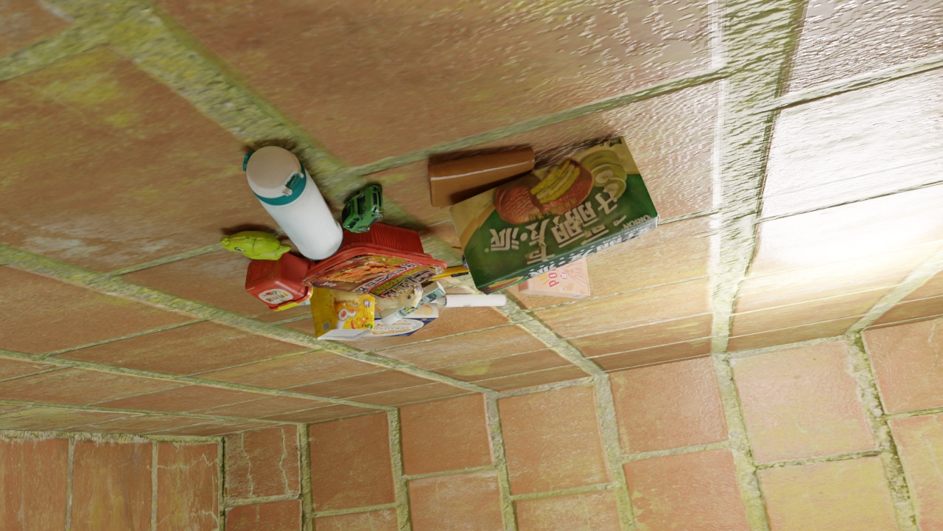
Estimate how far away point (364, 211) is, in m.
0.88
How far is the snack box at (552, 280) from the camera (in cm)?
120.4
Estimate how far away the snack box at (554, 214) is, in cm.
84.8
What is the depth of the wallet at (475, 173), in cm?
86.1
